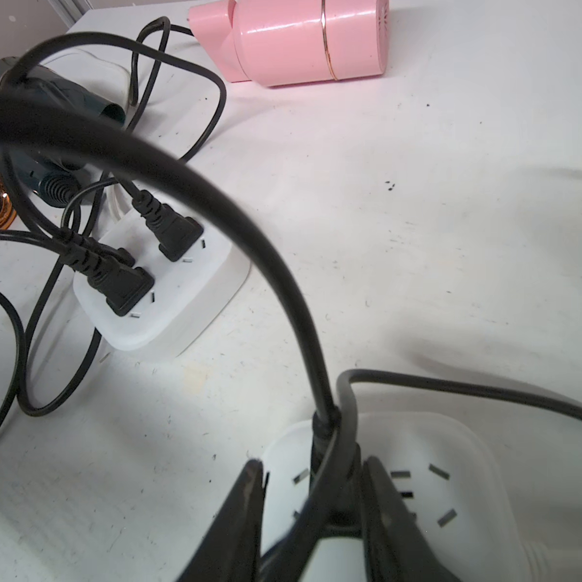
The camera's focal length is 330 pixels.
The approach-axis offset between the TCP and the white power strip at x=199, y=282 is 11 cm.
Along where the gripper points, the separation between its tips and the pink blow dryer is 24 cm.
Horizontally, the white power strip at x=199, y=282 is offset from the gripper to the left.
Measured sideways from the fingers, the position of the black plug at x=176, y=229 is 8 cm to the left.
The sideways correction needed to align the end effector with the pink blow dryer is 3 cm to the left.
